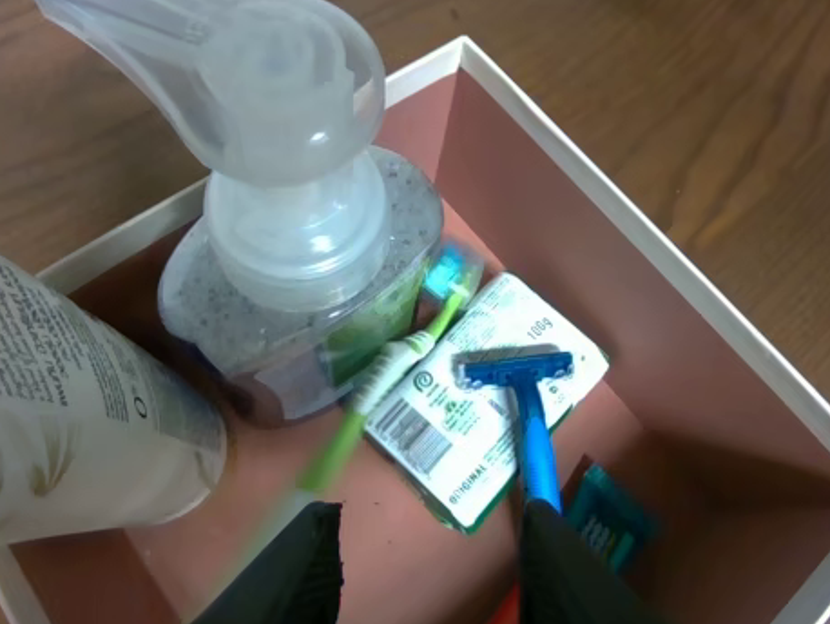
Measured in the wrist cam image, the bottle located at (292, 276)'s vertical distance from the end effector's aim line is 24 millimetres up.
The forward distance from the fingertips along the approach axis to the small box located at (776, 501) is 81 millimetres.
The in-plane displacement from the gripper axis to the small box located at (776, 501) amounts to 123 millimetres to the right and 69 millimetres down.
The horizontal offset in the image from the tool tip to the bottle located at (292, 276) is 27 millimetres to the left.
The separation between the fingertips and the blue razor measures 125 millimetres.
